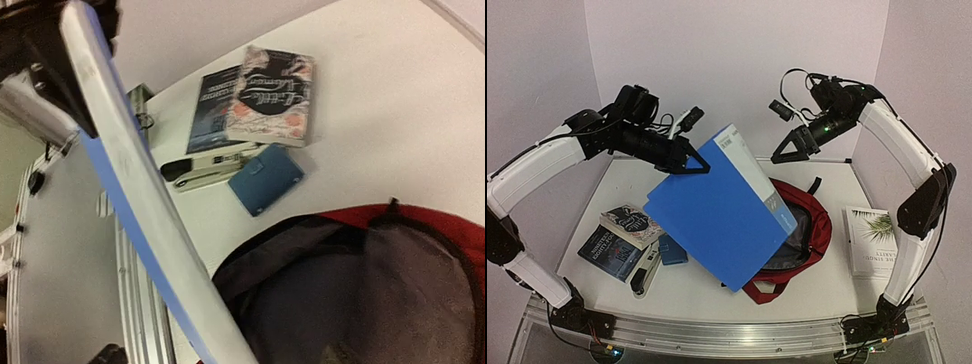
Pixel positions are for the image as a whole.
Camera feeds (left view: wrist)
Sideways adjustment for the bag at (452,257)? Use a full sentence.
Centering the tool tip on the bag at (452,257) calls for a sideways translation of 24.9 cm right.
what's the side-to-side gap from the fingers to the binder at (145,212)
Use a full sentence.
The TCP must translate sideways to align with the binder at (145,212), by 3.8 cm left.
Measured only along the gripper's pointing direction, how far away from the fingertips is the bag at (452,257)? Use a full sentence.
Along where the gripper points, the separation between its tips and the bag at (452,257) is 16.5 cm.
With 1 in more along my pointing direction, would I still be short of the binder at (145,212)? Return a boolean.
true
